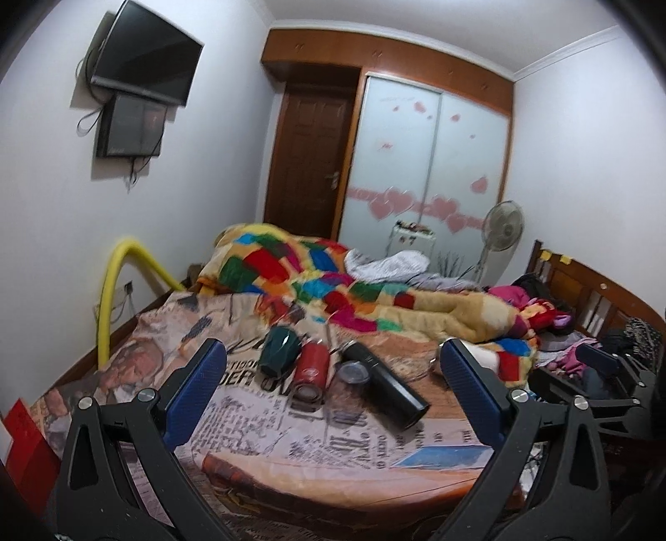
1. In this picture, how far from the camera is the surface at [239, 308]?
Around 0.754m.
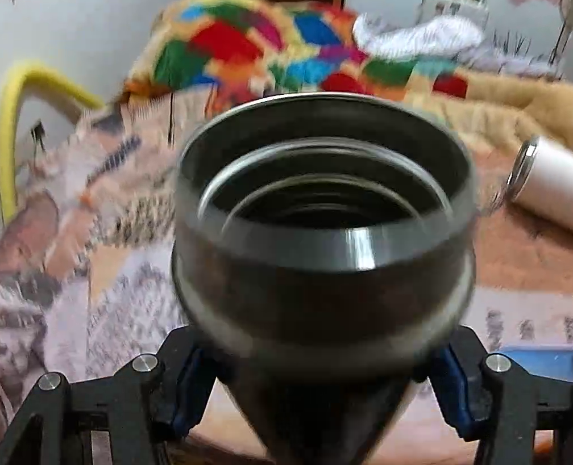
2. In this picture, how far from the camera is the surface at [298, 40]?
Around 0.857m.
